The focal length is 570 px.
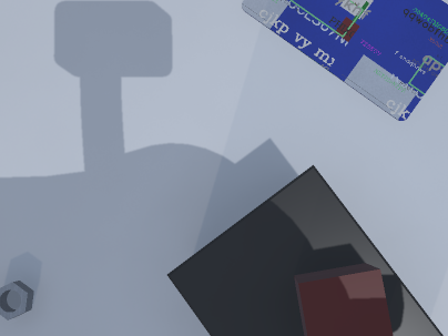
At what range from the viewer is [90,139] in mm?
245

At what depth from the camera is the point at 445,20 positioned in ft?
0.782

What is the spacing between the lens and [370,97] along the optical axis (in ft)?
0.779

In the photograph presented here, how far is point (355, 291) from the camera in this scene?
0.151 metres

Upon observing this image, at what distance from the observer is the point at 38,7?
0.252m

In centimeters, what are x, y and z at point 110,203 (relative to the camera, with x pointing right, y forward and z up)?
(-4.7, 24.2, -1.5)

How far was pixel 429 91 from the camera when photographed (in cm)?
23.7

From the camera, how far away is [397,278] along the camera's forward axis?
172 millimetres

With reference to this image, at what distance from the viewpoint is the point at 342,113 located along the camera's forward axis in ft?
0.783

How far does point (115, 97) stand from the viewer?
0.246 meters
